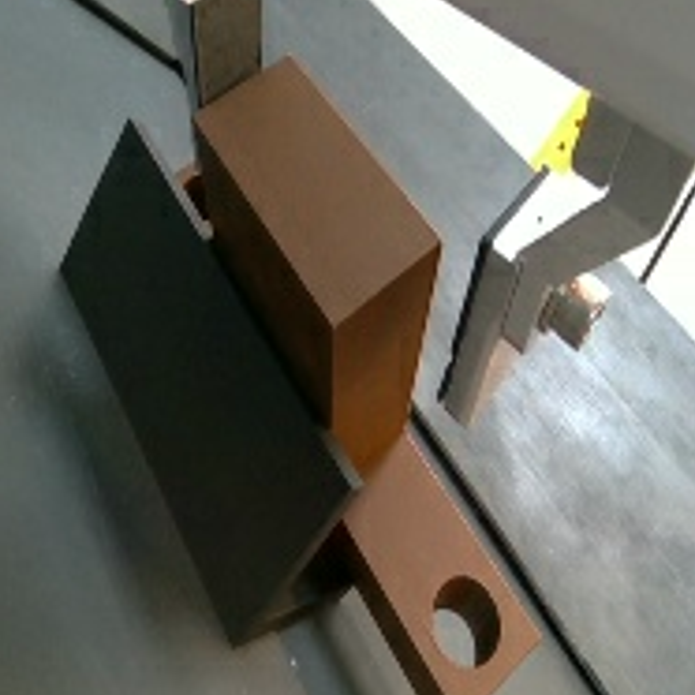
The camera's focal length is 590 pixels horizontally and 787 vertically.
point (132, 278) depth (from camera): 18cm.
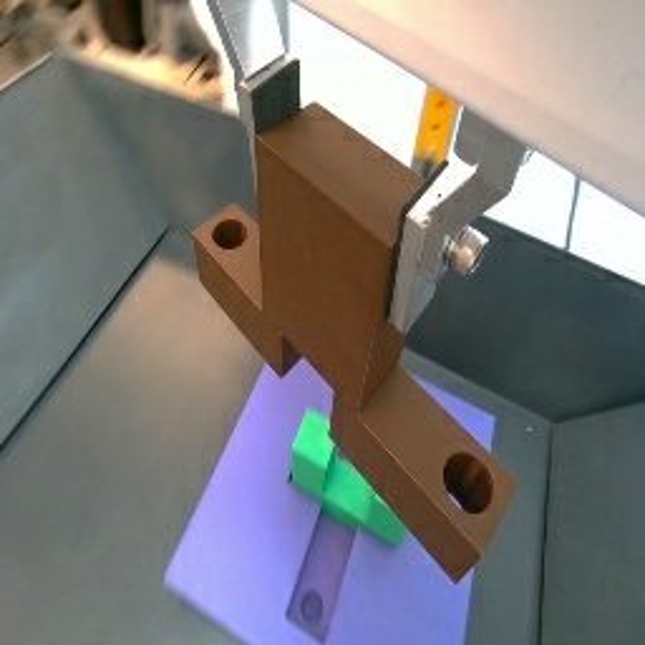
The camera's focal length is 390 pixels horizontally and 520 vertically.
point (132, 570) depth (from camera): 36cm.
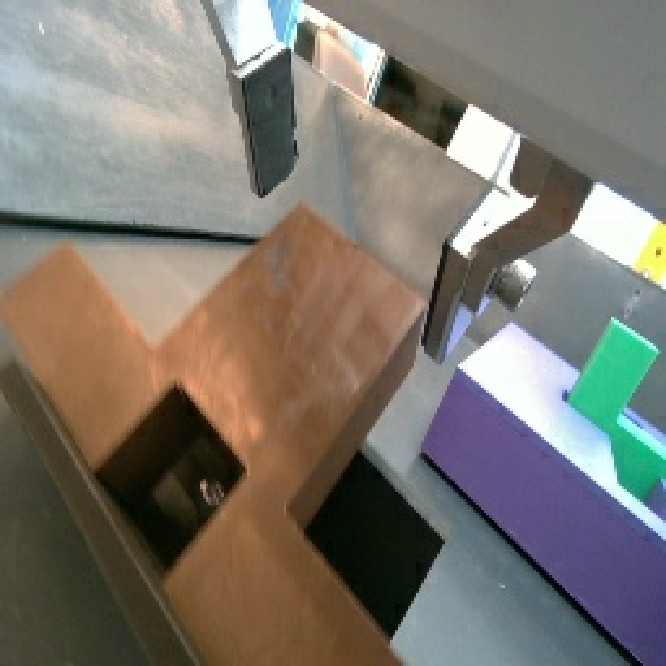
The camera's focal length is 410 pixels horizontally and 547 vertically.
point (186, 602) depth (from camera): 10cm.
